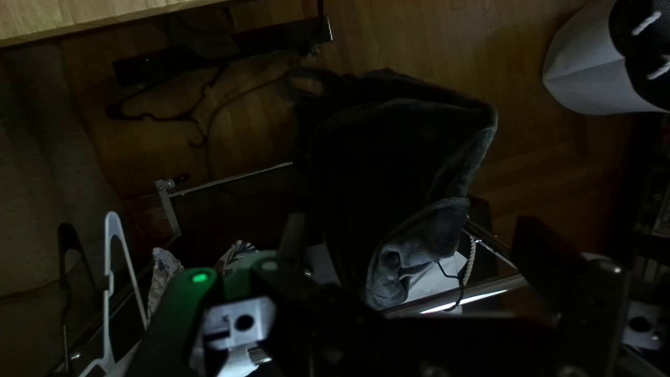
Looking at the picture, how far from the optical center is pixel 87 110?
1.204 meters

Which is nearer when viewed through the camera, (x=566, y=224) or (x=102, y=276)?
(x=102, y=276)

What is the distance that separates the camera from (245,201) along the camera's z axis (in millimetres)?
1298

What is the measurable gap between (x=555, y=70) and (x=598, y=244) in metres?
0.702

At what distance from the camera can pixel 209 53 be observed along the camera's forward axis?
1.099 m

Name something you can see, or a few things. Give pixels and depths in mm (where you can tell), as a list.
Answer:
- rail [484, 295]: 555 mm
- gown [403, 157]: 760 mm
- black hanger hook [459, 288]

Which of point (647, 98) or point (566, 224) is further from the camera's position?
point (566, 224)

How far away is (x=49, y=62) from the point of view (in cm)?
113.7

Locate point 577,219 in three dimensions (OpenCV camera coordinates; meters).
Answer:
(0.924, 0.114, 1.477)

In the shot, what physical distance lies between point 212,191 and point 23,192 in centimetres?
51.1

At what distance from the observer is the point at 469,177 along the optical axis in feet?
1.934

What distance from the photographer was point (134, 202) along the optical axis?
4.083ft

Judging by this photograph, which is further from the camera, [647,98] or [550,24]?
[550,24]

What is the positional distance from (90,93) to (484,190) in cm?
136.3

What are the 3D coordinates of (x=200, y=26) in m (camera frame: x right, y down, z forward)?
(-0.393, -0.470, 1.107)

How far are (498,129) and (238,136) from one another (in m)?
0.917

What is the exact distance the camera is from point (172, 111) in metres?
1.234

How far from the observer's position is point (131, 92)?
1209 millimetres
